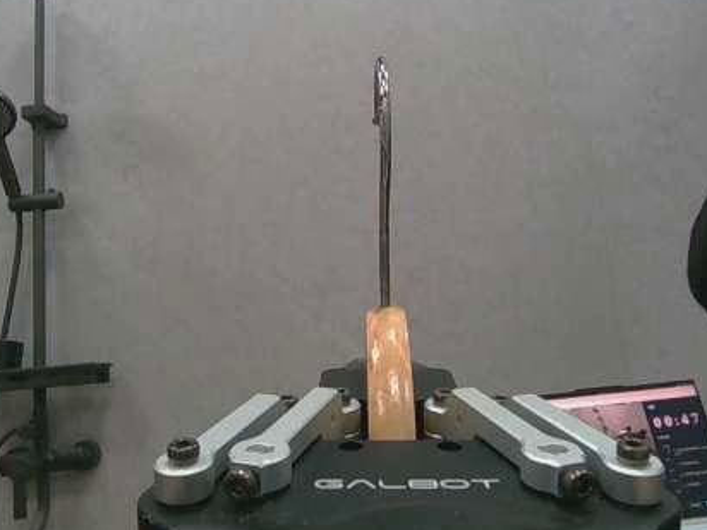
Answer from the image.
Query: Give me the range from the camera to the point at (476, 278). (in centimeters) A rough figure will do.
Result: 119 cm
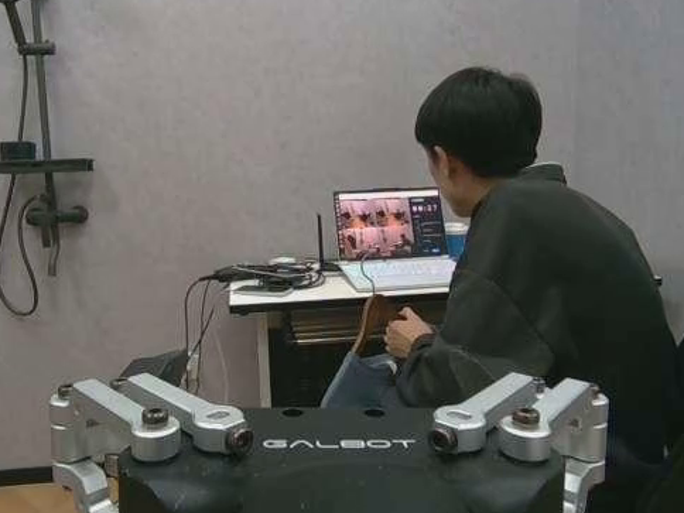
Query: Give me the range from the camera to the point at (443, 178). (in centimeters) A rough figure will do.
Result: 88 cm
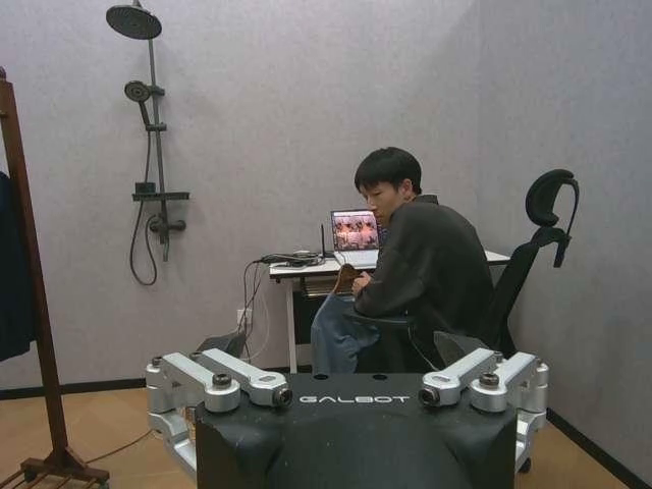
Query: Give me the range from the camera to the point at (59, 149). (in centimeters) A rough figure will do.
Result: 177 cm
